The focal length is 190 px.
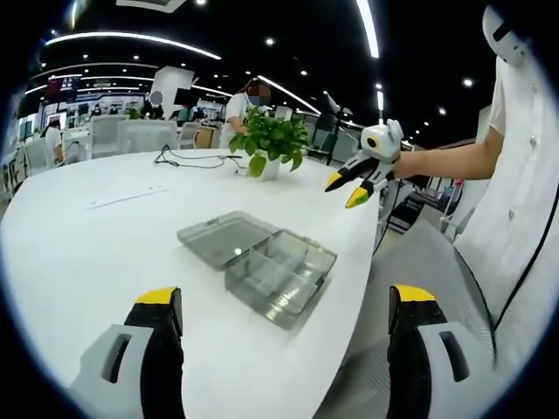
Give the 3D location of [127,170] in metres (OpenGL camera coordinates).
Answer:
(-0.614, 0.151, -0.521)

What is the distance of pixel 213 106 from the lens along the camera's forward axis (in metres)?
4.901

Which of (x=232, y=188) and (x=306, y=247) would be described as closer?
(x=306, y=247)

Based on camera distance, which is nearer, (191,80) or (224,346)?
(224,346)

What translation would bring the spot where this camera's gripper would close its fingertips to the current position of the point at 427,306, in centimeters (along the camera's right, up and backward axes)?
(7.7, 0.4, 4.7)

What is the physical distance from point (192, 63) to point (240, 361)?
5.930m

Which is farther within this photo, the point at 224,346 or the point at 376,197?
the point at 376,197

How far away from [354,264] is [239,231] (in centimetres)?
25.5

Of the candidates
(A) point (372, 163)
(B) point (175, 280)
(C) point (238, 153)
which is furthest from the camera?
(C) point (238, 153)

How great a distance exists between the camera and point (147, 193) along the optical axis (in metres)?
0.416

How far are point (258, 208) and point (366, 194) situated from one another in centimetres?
30.2

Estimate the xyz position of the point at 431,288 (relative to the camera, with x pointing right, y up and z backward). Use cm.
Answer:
(21.9, -11.9, -19.0)

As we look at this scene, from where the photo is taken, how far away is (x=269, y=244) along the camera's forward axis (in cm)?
32.3

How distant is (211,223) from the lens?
0.336 m

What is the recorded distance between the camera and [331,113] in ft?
6.195

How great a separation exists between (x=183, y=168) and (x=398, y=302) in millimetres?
811

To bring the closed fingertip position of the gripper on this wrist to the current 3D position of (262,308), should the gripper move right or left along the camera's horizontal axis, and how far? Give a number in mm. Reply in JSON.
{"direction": "left", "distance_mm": 32}

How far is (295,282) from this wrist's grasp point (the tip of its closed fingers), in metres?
0.125

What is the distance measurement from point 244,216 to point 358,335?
0.322 metres

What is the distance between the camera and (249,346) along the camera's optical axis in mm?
168

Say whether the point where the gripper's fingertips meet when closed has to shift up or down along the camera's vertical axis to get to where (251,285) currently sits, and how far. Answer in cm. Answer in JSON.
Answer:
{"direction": "down", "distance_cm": 3.4}

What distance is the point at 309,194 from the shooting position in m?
0.769

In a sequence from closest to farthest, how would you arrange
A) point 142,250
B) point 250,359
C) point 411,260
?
point 250,359 < point 142,250 < point 411,260

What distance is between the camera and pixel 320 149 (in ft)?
6.497

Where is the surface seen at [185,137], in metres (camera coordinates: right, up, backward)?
(-1.548, 1.127, -2.453)

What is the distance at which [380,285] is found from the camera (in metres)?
0.300

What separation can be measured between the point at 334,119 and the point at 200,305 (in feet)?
7.268
